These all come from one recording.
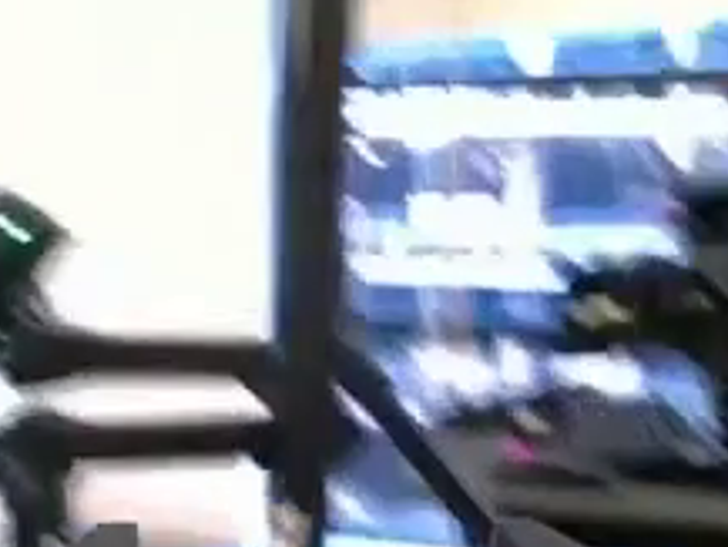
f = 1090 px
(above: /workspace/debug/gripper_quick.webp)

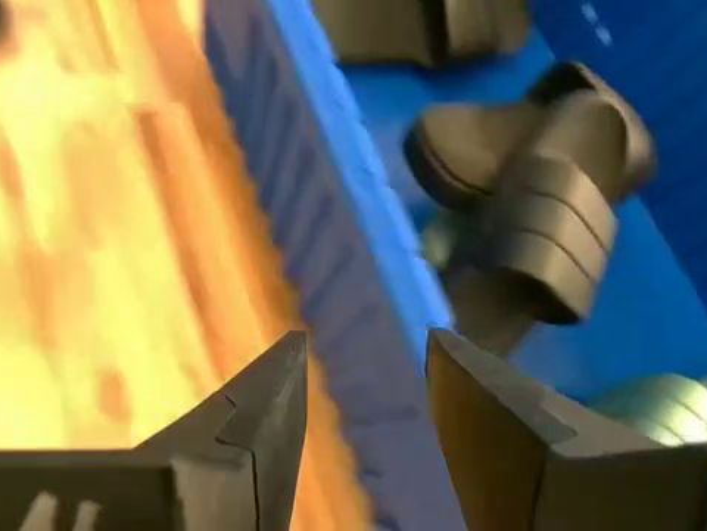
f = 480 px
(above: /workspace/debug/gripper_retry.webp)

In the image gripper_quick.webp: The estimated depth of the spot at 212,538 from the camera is 91.6cm.
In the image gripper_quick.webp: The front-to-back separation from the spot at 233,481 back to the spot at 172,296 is 194.3cm.
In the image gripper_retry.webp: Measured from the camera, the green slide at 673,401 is 32.1cm away.
